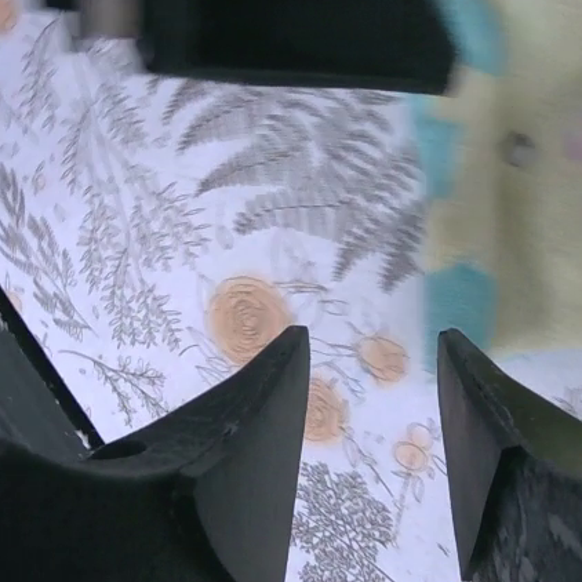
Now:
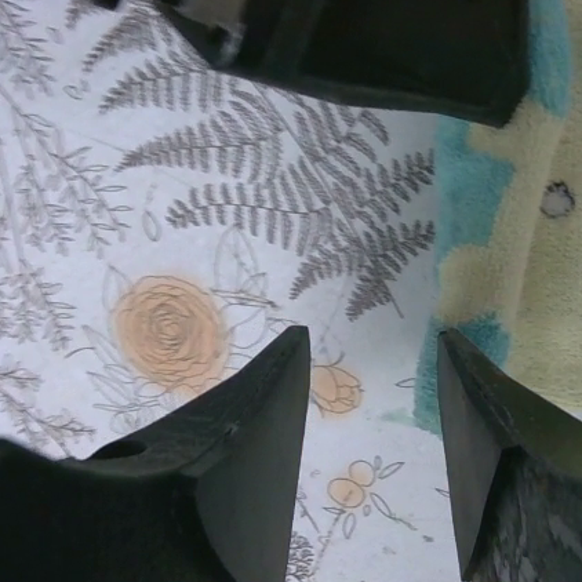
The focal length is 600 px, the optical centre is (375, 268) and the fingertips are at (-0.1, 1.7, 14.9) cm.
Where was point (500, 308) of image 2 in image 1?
[481, 256]
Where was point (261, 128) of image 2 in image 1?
[292, 141]
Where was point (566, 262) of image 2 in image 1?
[537, 204]
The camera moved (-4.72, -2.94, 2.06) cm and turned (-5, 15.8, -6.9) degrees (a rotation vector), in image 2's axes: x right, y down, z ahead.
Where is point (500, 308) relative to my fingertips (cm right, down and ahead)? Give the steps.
In image 1: (481, 256)
Lens distortion: small
Corrected for the turn = (481, 256) rotated by (5, -15.8, 6.9) degrees = (319, 206)
Shift in x = 319 - 500 = -181 px
Pixels from centre = 319 - 375 = -56 px
Depth = (focal length * move right - pixels from centre * move ahead) / shift = (600 * (-4.72) - (-56) * 2.06) / (-181) = (-2832 - (-115.36)) / (-181) = -2716.64 / (-181) = 15.0 cm
Right of the camera = (x - centre x) * depth / focal length = (500 - 375) * 15.0 / 600 = 3.1 cm
Down from the camera = (y - centre y) * depth / focal length = (308 - 268) * 15.0 / 600 = 1.0 cm
Offset = (right, down, depth) - fingertips = (3.1, 1.0, 15.0) - (-0.1, 1.7, 14.9) = (3.2, -0.7, 0.1) cm
Is that point where the fingertips would close? maybe
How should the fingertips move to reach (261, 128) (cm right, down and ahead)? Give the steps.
In image 1: (292, 141)
Lens distortion: small
Corrected for the turn = (292, 141) rotated by (5, -15.8, 6.9) degrees = (129, 52)
Shift in x = 129 - 261 = -132 px
Pixels from centre = 129 - 375 = -246 px
Depth = (focal length * move right - pixels from centre * move ahead) / shift = (600 * (-4.72) - (-246) * 2.06) / (-132) = (-2832 - (-506.76)) / (-132) = -2325.24 / (-132) = 17.6 cm
Right of the camera = (x - centre x) * depth / focal length = (261 - 375) * 17.6 / 600 = -3.3 cm
Down from the camera = (y - centre y) * depth / focal length = (128 - 268) * 17.6 / 600 = -4.1 cm
Offset = (right, down, depth) - fingertips = (-3.3, -4.1, 17.6) - (-0.1, 1.7, 14.9) = (-3.2, -5.8, 2.7) cm
Is that point where the fingertips would close? no
